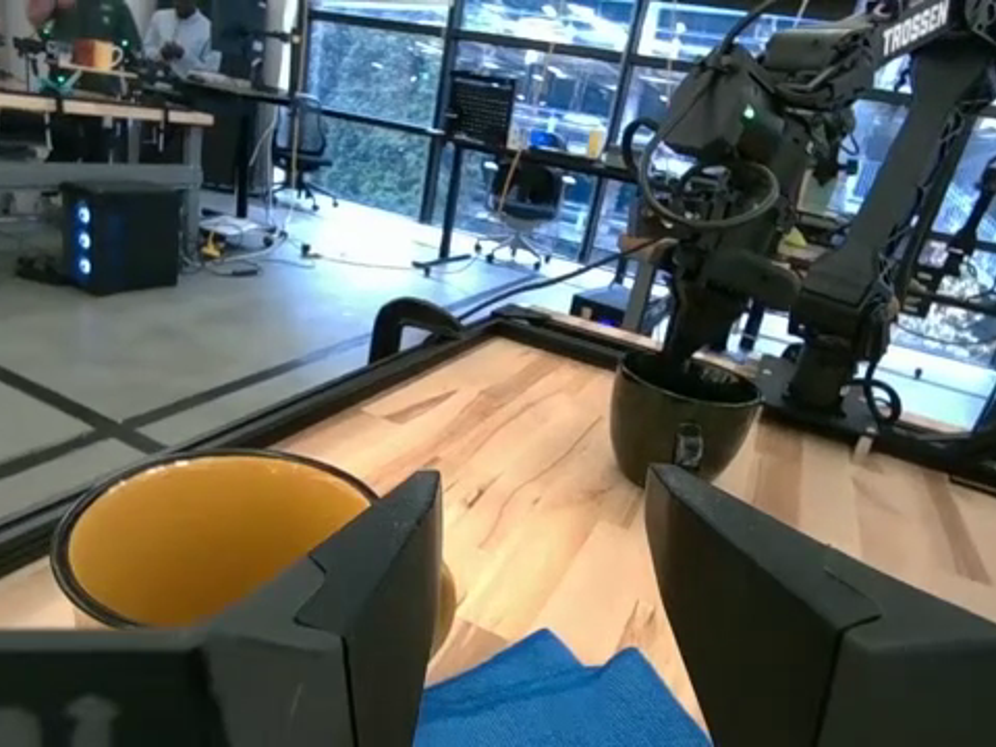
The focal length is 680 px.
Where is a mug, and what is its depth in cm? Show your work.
Location: (194, 528)
Opposite edges: (64, 592), (334, 469)
Span in pixels = √((334 − 64)² + (592 − 469)²) = 297 px
Real span ≈ 11.1 cm
Distance from the camera = focal length × real span / span in pixels = 680 × 11.1 / 297 = 25.4 cm
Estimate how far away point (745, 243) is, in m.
0.498
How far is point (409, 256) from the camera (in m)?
4.767
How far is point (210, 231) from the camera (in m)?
4.002
